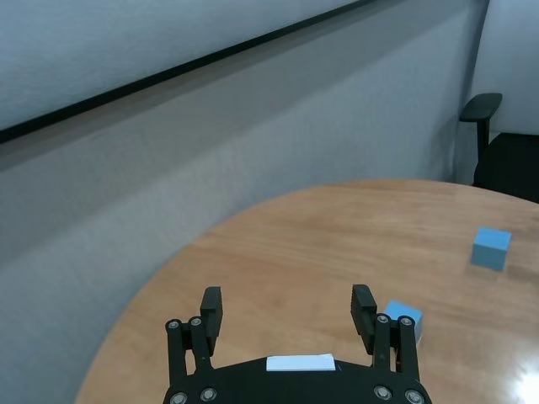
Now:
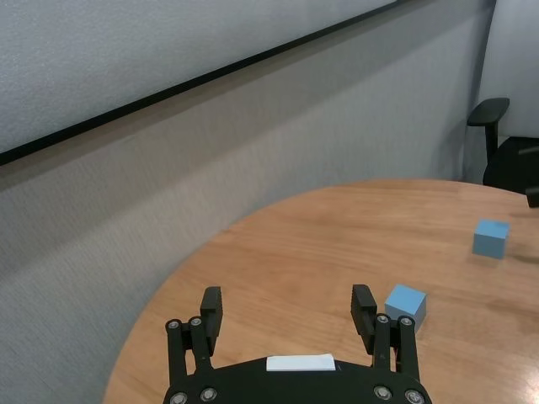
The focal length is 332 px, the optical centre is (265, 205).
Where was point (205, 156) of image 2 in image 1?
[186, 153]
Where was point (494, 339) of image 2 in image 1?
[496, 363]
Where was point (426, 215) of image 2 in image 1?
[421, 219]
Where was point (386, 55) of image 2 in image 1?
[379, 46]
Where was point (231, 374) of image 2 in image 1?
on the gripper
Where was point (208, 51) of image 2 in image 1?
[188, 38]
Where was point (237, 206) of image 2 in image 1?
[221, 206]
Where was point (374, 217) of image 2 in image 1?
[366, 221]
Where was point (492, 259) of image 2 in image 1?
[491, 271]
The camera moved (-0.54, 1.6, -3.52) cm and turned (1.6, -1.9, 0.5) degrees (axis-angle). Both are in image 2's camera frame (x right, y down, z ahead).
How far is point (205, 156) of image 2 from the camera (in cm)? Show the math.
Match in image 1: (186, 153)
Lens distortion: small
With the camera's turn undone = (186, 153) rotated by (-1.6, 1.9, -0.5) degrees = (197, 163)
Shift in x = 197 - 205 = -8 px, too small to triangulate
Depth by eye: about 52.1 cm
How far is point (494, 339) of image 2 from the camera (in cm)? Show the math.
Match in image 1: (496, 363)
Lens distortion: small
With the camera's turn undone = (496, 363) rotated by (-1.6, 1.9, -0.5) degrees = (518, 376)
Shift in y = 376 - 339 = 37 px
Pixels from centre = 376 - 205 = 171 px
Depth = (focal length * move down - pixels from centre * move ahead) / shift = (332 * 1.6 - 171 * (-3.52)) / 37 = (531.2 - (-601.92)) / 37 = 1133.12 / 37 = 30.6 cm
